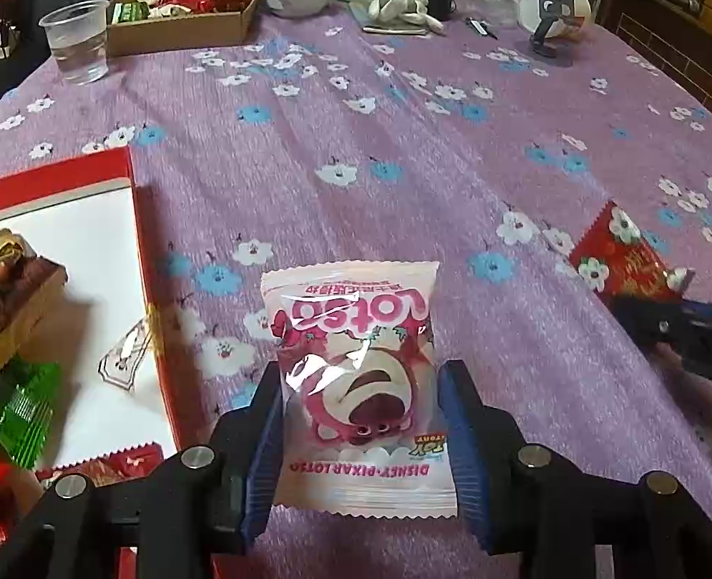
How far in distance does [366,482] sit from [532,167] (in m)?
0.265

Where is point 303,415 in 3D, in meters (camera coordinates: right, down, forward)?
(-0.013, 0.031, 0.105)

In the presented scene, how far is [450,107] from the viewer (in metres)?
0.332

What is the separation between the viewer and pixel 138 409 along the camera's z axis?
0.156 meters

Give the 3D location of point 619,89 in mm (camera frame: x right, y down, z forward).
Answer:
(314, -233, 418)

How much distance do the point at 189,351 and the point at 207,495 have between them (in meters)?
0.117

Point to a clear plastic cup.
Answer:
(77, 40)

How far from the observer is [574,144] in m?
0.323

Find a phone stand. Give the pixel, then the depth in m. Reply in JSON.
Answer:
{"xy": [554, 13], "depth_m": 0.423}

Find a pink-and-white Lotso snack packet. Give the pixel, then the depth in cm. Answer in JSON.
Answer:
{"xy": [362, 376], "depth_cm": 10.4}

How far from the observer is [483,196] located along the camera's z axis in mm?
256

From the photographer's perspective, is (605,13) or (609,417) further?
(605,13)

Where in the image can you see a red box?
(140, 219)

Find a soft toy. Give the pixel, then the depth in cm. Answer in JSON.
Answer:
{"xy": [394, 1], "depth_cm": 43.3}

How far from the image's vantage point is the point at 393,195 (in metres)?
0.257

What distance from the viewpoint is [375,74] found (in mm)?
357

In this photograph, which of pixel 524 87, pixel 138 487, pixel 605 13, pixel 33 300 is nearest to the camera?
pixel 138 487

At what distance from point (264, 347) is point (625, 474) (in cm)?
16.8

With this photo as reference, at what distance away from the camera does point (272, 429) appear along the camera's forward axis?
0.306 feet

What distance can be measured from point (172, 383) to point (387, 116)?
0.242m

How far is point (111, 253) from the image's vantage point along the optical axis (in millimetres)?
206

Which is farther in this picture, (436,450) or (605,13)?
(605,13)
